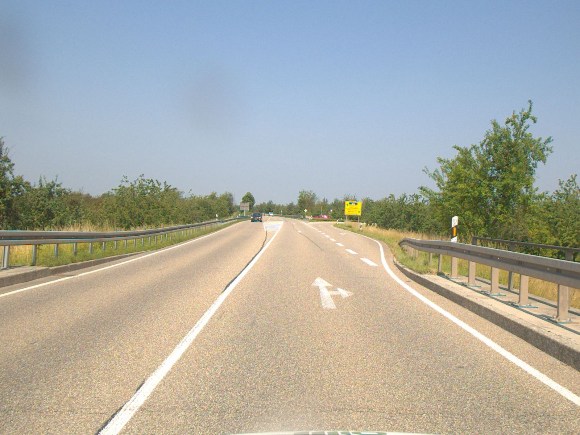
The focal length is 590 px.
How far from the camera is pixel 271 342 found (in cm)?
691

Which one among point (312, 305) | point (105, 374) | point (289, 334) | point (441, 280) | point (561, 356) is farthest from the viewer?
point (441, 280)

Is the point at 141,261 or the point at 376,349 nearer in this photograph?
the point at 376,349

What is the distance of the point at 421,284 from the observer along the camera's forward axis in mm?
12812

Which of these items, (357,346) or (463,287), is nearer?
(357,346)

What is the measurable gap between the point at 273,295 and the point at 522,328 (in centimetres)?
454

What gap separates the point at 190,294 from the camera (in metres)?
10.6

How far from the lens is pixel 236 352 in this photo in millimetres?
6391

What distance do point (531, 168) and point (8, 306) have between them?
1861 cm

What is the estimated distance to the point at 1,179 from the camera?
97.4ft

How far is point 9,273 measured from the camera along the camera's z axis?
39.2 ft

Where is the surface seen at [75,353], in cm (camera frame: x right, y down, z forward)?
(-225, 137, 626)

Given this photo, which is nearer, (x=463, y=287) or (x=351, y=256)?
(x=463, y=287)

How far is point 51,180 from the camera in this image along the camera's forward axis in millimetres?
39230

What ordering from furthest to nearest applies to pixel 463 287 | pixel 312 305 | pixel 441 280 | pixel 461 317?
pixel 441 280
pixel 463 287
pixel 312 305
pixel 461 317

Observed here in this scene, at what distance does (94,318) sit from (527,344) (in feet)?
18.8

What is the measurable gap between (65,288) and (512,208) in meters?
18.5

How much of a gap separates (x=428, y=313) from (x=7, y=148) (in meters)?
27.9

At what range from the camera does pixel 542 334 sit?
6935 mm

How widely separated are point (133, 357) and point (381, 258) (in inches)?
587

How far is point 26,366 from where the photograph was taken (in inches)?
227

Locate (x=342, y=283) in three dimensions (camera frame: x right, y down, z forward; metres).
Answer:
(1.12, 1.36, 12.60)

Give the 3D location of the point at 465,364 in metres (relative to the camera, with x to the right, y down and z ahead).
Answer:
(1.81, 1.44, 5.99)
